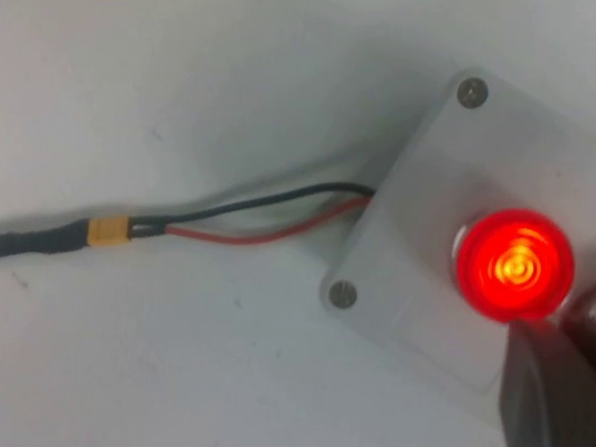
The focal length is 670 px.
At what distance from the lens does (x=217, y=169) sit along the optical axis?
0.834ft

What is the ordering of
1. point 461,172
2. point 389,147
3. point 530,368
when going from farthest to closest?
point 389,147, point 461,172, point 530,368

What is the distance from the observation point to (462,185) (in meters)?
0.17

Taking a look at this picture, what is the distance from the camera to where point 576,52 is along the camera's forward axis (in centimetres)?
23.4

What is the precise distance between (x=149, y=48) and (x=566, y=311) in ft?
0.58

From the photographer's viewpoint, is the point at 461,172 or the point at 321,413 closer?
the point at 461,172

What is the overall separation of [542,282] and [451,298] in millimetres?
26

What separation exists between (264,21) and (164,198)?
0.08 m

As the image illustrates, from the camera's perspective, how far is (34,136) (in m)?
0.27

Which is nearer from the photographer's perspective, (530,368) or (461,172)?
(530,368)

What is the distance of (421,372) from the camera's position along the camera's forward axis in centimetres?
17.9

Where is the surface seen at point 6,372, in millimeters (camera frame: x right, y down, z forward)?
(-118, 60, 271)

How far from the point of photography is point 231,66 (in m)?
0.25

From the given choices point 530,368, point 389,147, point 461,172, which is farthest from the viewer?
point 389,147

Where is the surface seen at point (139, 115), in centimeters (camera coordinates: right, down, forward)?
(-6.1, -4.2, 25.9)

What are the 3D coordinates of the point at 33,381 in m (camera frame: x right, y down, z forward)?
(-0.106, 0.063, 0.269)

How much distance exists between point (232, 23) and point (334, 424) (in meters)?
0.15

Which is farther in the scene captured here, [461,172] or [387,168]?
[387,168]

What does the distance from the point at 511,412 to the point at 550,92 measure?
154 millimetres

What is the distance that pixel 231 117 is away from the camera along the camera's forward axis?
253 millimetres

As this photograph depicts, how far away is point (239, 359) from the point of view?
0.833 feet

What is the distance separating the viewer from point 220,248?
0.834 feet

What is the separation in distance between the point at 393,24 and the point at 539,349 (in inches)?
6.80
